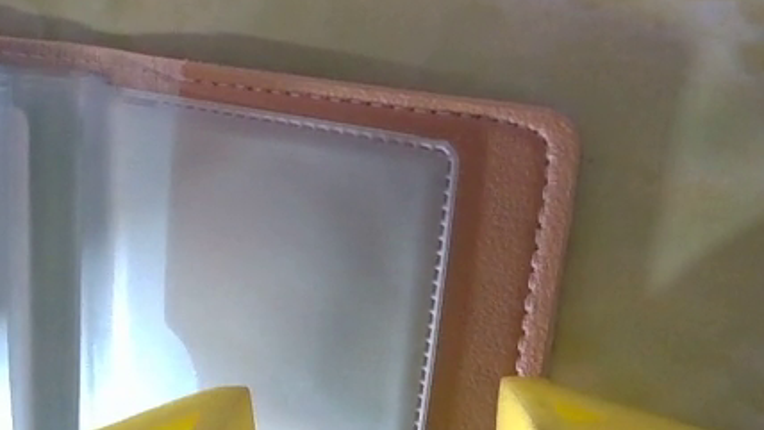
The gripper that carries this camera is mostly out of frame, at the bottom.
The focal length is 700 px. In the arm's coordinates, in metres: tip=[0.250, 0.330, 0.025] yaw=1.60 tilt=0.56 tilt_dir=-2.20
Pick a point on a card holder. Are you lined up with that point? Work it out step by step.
Card holder: at (334, 247)
Where the gripper would land: (405, 383)
Offset right in the image ≈ -0.009 m
Offset up in the image ≈ 0.020 m
Image right, in the arm's axes = (cos(yaw), sin(yaw)) = (cos(1.60), sin(1.60)) = (-0.029, 1.000)
Image up, in the arm's axes = (-sin(yaw), cos(yaw)) = (-1.000, -0.029)
Move = offset right × image right + offset up × image up = -0.009 × (-0.029, 1.000) + 0.020 × (-1.000, -0.029) = (-0.020, -0.010) m
Goal = tip + move = (0.250, 0.330) + (-0.020, -0.010) = (0.230, 0.320) m
Length of the move = √((-0.020)² + (-0.010)²) = 0.022 m
Lined up (within 0.02 m)? 0.022 ≥ 0.02, so no
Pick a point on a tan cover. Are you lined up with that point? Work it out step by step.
Tan cover: at (518, 150)
Where the gripper would land: (405, 383)
Offset right in the image ≈ 0.017 m
Offset up in the image ≈ 0.035 m
Image right, in the arm's axes = (cos(yaw), sin(yaw)) = (cos(1.60), sin(1.60)) = (-0.029, 1.000)
Image up, in the arm's axes = (-sin(yaw), cos(yaw)) = (-1.000, -0.029)
Move = offset right × image right + offset up × image up = 0.017 × (-0.029, 1.000) + 0.035 × (-1.000, -0.029) = (-0.035, 0.016) m
Goal = tip + move = (0.250, 0.330) + (-0.035, 0.016) = (0.215, 0.346) m
Length of the move = √((-0.035)² + 0.016²) = 0.038 m
Lined up (within 0.02 m)? 0.038 ≥ 0.02, so no
